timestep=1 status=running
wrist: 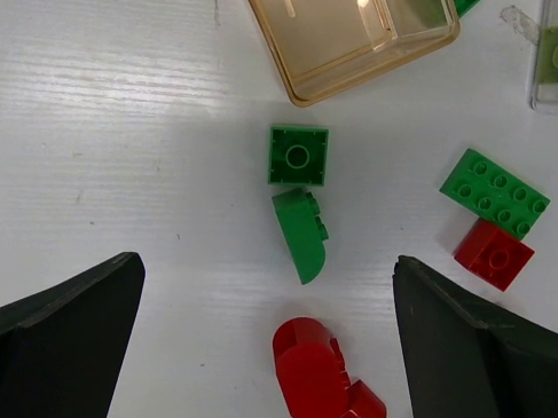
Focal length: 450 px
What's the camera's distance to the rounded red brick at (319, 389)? 275 mm
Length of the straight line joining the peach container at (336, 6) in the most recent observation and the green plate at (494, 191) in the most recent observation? 145 mm
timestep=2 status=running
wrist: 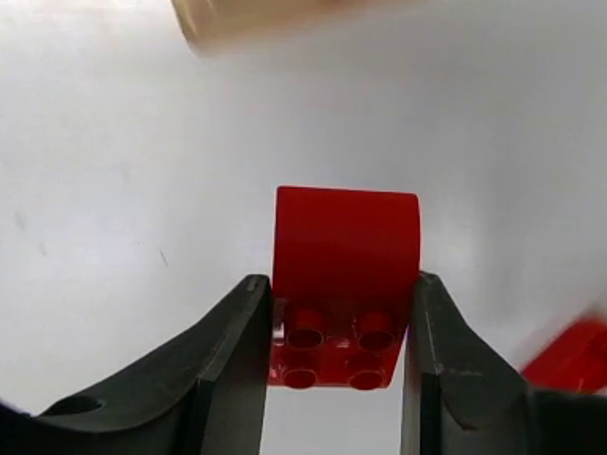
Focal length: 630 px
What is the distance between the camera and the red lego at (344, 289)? 134 mm
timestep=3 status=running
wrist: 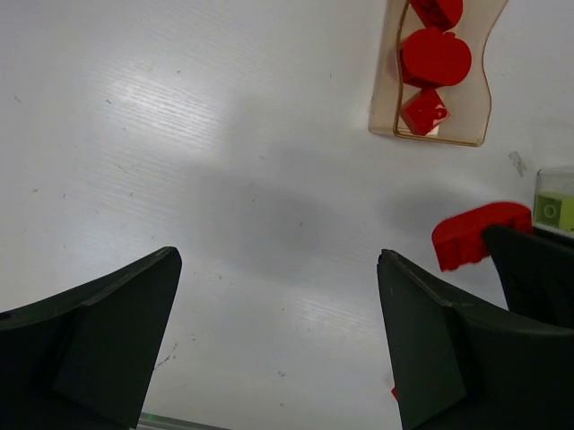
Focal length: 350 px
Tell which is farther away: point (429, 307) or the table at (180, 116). the table at (180, 116)
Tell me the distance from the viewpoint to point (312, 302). 368 mm
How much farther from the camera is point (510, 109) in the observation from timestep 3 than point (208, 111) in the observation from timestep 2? 86 mm
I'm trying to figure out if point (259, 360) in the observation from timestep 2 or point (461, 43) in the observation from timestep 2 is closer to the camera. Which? point (259, 360) in the observation from timestep 2
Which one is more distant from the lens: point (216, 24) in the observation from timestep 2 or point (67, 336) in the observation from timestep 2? point (67, 336) in the observation from timestep 2
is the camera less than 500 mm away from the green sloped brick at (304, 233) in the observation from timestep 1 yes
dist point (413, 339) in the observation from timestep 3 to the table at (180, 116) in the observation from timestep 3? 273 mm
